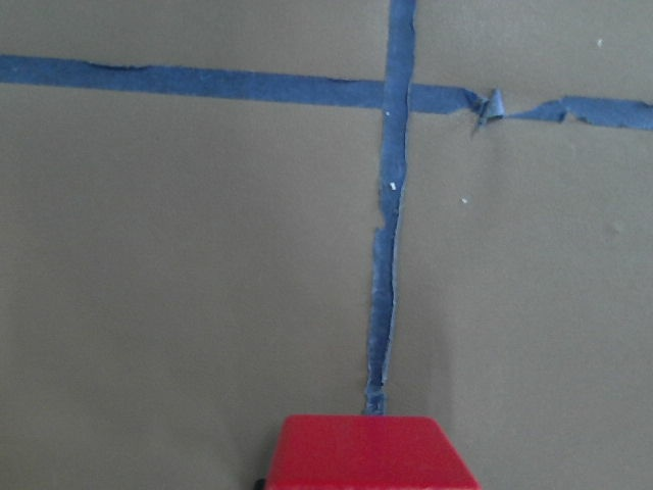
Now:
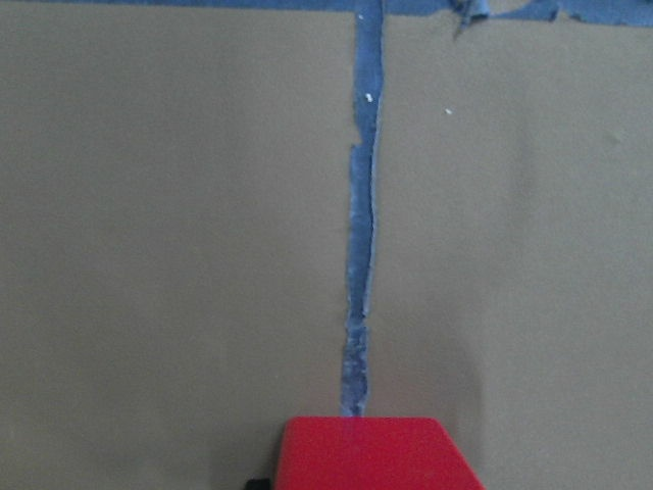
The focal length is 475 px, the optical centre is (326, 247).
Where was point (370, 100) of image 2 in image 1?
[394, 188]
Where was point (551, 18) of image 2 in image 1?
[560, 120]
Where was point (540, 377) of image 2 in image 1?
[541, 444]
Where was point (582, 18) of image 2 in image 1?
[588, 121]
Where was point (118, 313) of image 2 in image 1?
[158, 374]
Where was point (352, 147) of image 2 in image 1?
[376, 230]
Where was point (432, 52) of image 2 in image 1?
[451, 147]
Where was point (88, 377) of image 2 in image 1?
[128, 431]
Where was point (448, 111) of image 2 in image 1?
[464, 200]
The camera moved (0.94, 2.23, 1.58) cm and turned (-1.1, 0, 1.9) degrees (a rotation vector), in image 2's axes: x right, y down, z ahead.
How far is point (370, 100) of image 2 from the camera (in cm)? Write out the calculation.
Match in image 1: (394, 188)
Lens distortion: small
Without the rotation = (394, 188) rotated by (1.1, 0, -1.9) degrees = (392, 176)
Parallax in y = 176 − 100 = 76 px
Pixels from centre = 176 − 247 = -71 px
Depth = (focal length × move down − pixels from centre × move ahead) ÷ parallax = (475 × 2.23 − (-71) × 1.58) ÷ 76 = (1059.25 − (-112.18)) ÷ 76 = 1171.43 ÷ 76 = 15.4 cm
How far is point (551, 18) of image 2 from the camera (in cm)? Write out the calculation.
Match in image 1: (560, 120)
Lens distortion: small
Without the rotation = (560, 120) rotated by (1.1, 0, -1.9) degrees = (557, 102)
Parallax in y = 102 − 18 = 84 px
Pixels from centre = 102 − 247 = -145 px
Depth = (focal length × move down − pixels from centre × move ahead) ÷ parallax = (475 × 2.23 − (-145) × 1.58) ÷ 84 = (1059.25 − (-229.1)) ÷ 84 = 1288.35 ÷ 84 = 15.3 cm
